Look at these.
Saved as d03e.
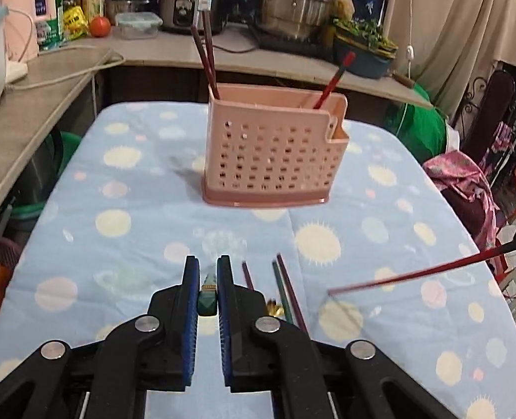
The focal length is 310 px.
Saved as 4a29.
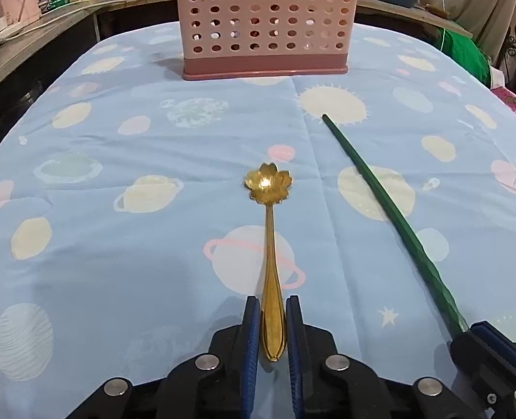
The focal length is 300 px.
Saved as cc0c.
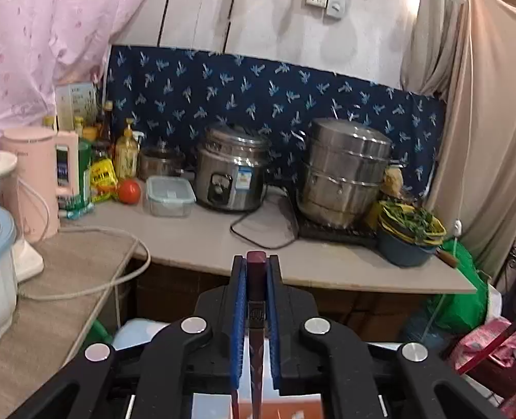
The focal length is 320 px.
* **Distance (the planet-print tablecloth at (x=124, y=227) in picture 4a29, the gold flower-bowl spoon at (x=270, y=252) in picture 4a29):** 8.6 centimeters.
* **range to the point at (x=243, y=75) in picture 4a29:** 29.1 centimeters.
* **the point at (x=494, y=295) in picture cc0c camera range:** 106.5 centimeters.
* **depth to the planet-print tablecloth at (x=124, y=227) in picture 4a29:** 16.5 centimeters.
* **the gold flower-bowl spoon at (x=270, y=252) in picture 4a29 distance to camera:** 15.5 centimeters.
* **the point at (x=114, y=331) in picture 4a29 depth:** 12.5 centimeters.
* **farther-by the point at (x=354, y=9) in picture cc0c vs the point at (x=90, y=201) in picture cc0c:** 25.5 centimeters.
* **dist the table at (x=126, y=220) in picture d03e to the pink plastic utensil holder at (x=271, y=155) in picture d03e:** 19.6 centimeters.
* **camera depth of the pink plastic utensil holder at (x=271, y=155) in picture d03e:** 36.8 centimeters.
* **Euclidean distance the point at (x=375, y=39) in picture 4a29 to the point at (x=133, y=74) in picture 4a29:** 39.2 centimeters.
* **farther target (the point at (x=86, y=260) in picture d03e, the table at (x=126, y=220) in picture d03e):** The table at (x=126, y=220) in picture d03e.
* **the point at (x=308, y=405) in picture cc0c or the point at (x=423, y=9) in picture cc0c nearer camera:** The point at (x=308, y=405) in picture cc0c.
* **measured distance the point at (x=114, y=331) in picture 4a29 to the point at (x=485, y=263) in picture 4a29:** 21.7 centimeters.
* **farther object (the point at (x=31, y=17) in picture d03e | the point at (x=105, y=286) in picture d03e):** The point at (x=31, y=17) in picture d03e.
